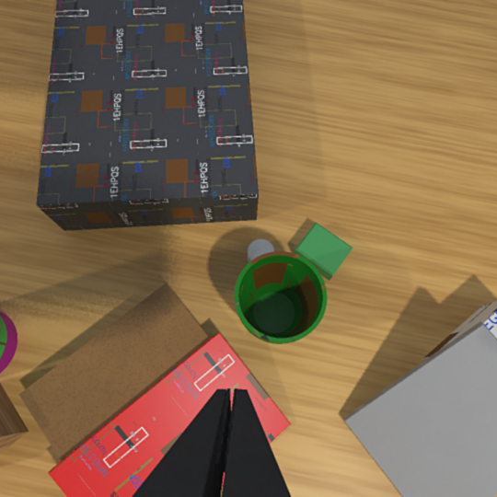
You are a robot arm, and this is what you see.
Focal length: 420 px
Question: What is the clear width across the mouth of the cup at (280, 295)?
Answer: 5 cm

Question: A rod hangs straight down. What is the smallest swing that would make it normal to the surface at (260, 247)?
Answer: 0°

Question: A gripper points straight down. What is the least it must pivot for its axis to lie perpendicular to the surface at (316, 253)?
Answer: 0°

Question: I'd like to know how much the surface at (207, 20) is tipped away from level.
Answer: 0°

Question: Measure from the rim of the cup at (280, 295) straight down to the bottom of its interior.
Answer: 6 cm

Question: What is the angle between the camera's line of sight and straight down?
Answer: 19°

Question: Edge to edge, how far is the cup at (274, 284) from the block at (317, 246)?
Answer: 2 cm

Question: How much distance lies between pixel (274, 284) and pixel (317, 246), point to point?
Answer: 4 cm

